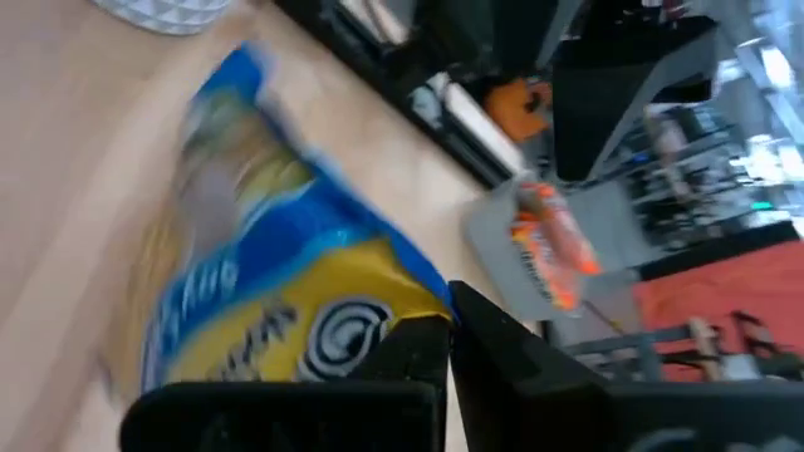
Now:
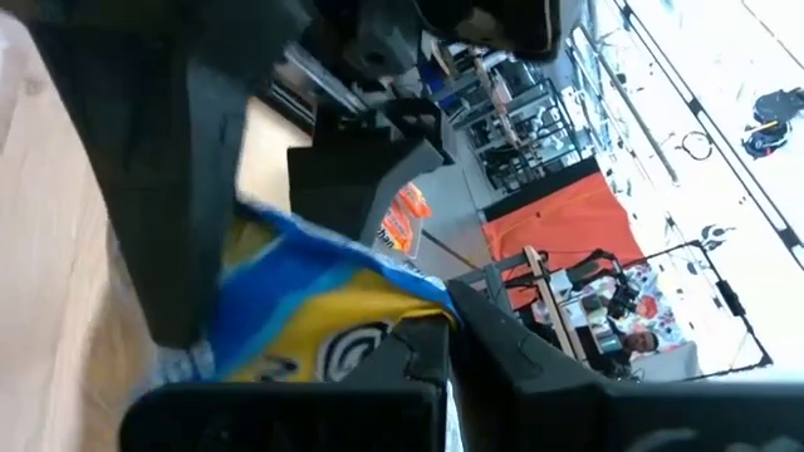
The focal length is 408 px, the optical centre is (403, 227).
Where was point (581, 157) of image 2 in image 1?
[772, 219]
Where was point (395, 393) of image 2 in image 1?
on the gripper
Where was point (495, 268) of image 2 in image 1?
[650, 338]
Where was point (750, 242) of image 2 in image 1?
out of view
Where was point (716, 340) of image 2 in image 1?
out of view
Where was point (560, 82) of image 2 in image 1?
[747, 129]
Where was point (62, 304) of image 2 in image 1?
hidden
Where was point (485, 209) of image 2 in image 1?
[638, 267]
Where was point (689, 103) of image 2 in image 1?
out of view
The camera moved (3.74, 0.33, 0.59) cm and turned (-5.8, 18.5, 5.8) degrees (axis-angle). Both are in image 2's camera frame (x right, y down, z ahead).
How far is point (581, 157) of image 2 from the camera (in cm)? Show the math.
In image 1: (772, 219)
Lens distortion: small
Without the rotation = (772, 219) rotated by (5.8, -18.5, -5.8) degrees = (580, 158)
Disparity in x = 580 - 581 = -1 px, too small to triangulate
Depth by eye ~ 486.7 cm
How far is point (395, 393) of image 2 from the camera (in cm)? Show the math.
In image 1: it moves with the camera, so can't triangulate
Depth by eye ~ 3.5 cm
